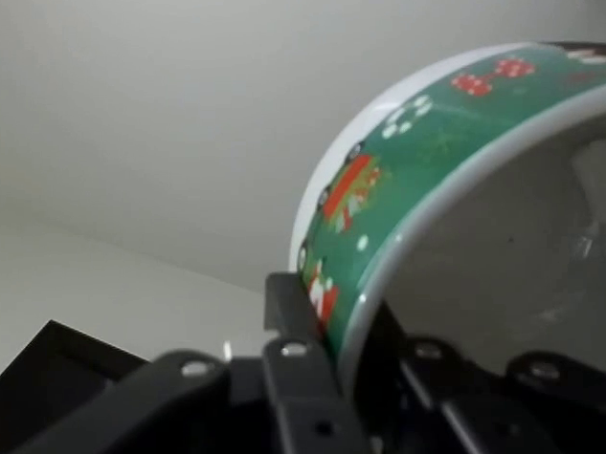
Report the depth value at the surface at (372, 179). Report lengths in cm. Approximately 15.0 centimeters.
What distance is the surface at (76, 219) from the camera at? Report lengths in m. Maybe 2.039 meters.
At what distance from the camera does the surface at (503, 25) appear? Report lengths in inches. Approximately 54.2 inches.
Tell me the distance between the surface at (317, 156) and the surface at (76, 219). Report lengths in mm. approx 816 millimeters
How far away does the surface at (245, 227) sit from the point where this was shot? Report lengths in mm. 1838 millimeters from the camera.
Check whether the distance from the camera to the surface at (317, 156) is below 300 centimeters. Yes.
